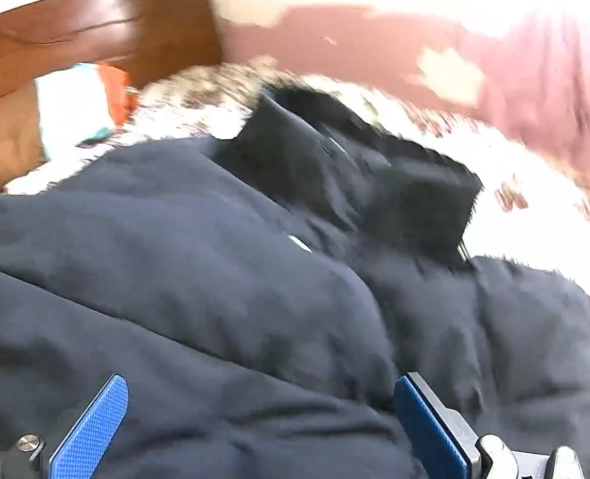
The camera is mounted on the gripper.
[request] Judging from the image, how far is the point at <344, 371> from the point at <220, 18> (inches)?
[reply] approx. 56.9 in
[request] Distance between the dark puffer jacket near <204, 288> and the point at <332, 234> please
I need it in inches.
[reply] approx. 3.9 in
